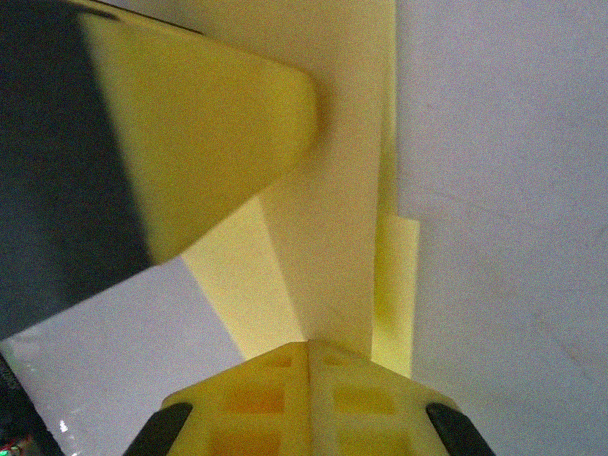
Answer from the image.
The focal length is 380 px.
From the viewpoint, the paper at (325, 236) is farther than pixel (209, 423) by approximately 3 cm.
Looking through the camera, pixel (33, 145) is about 5 cm away.
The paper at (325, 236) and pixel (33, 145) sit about 6 cm from each other.
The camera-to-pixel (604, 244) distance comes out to 6 cm.
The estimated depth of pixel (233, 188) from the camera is 6 cm.
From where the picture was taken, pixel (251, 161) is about 7 cm away.
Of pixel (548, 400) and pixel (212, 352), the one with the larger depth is pixel (212, 352).
